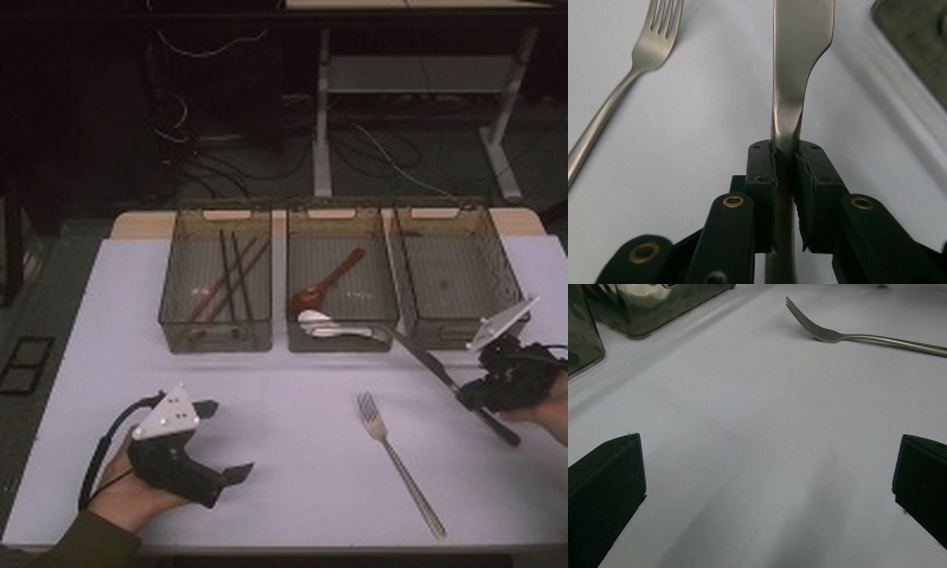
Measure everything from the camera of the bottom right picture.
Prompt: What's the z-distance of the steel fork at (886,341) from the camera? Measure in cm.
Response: The steel fork at (886,341) sits about 24.4 cm away.

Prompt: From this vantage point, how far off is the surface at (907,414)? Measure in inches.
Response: About 7.5 in.

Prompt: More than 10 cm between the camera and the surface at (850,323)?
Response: Yes.

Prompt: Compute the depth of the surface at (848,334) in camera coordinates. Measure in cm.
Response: 24.5 cm, roughly.

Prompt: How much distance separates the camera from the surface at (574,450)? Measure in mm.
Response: Close to 137 mm.

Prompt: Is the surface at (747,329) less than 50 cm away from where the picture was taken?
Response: Yes.

